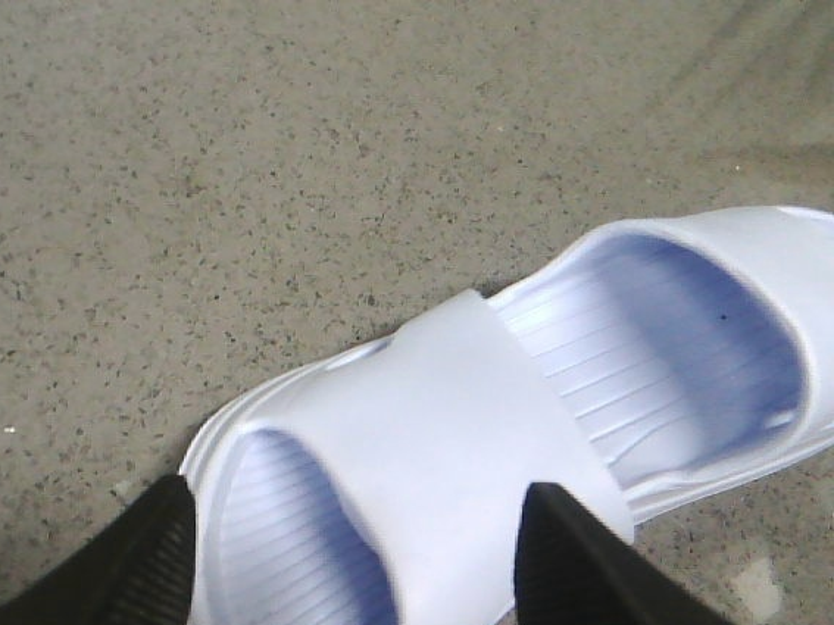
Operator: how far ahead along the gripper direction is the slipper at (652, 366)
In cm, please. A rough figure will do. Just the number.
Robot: 14
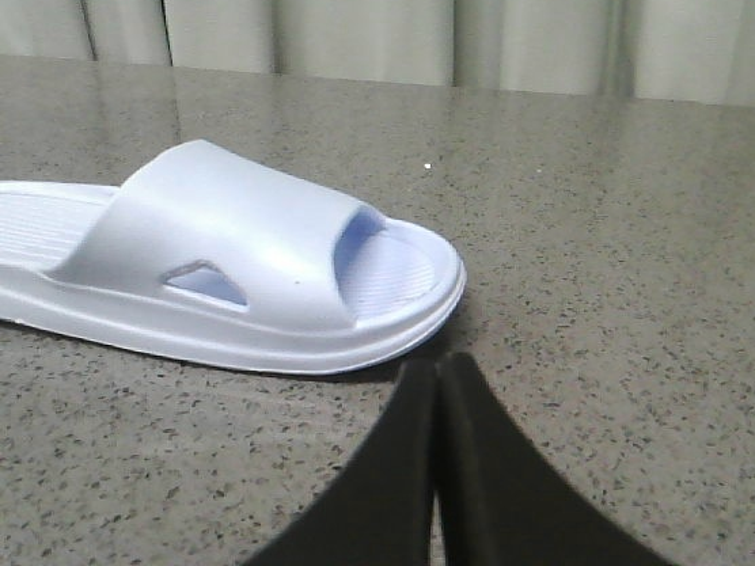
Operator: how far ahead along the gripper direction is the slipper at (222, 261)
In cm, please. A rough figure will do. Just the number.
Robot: 12
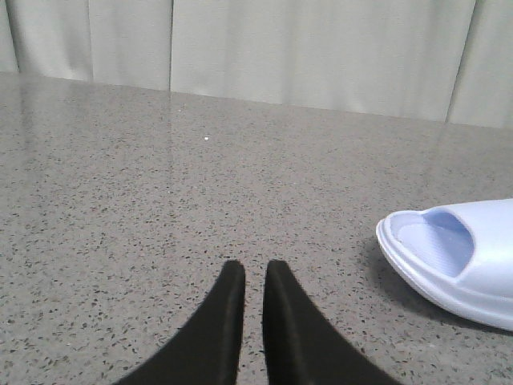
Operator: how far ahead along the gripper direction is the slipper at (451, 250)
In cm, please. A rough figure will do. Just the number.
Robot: 11
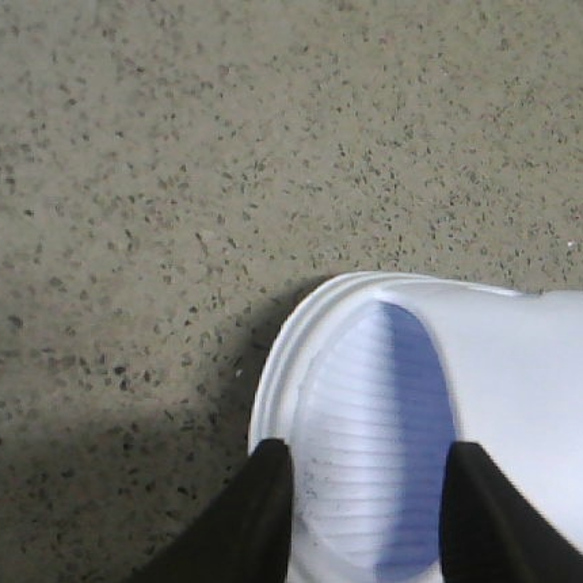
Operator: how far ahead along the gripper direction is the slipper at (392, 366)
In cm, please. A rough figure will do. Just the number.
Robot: 7
